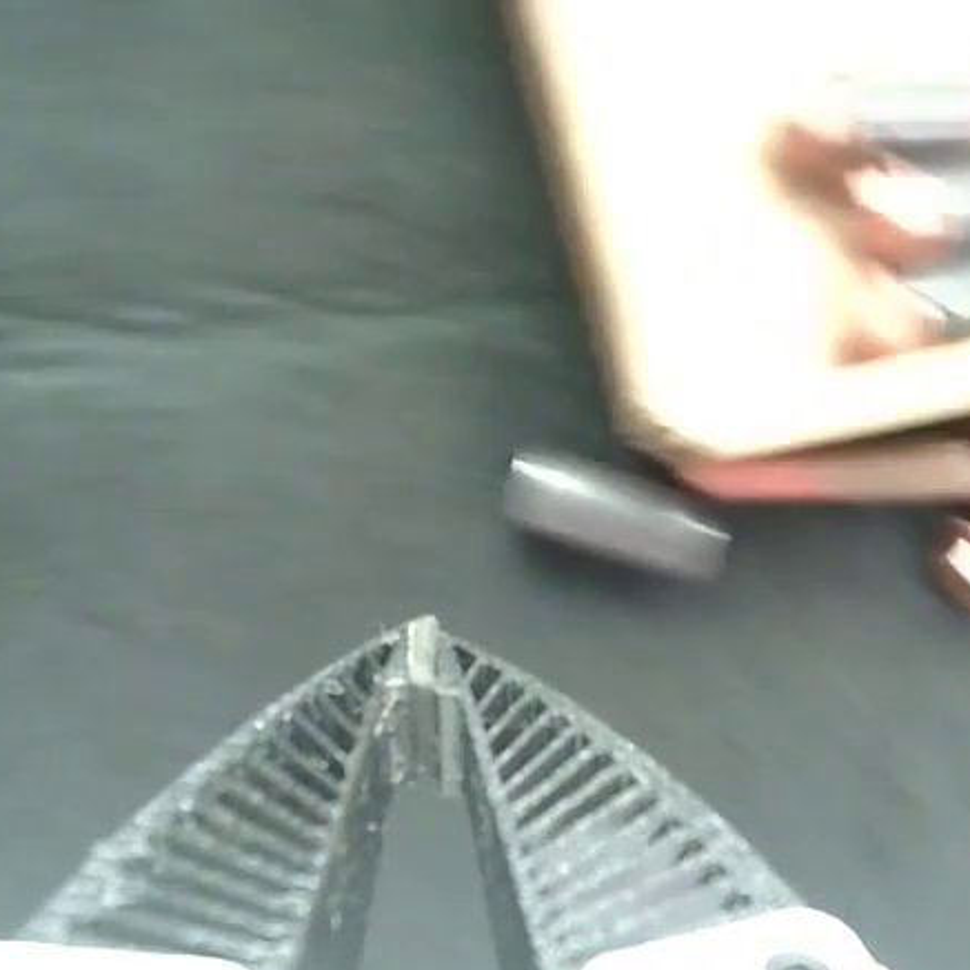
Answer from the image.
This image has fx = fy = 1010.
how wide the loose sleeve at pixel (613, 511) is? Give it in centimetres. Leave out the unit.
1.7
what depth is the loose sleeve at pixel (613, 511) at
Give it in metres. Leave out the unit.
0.189
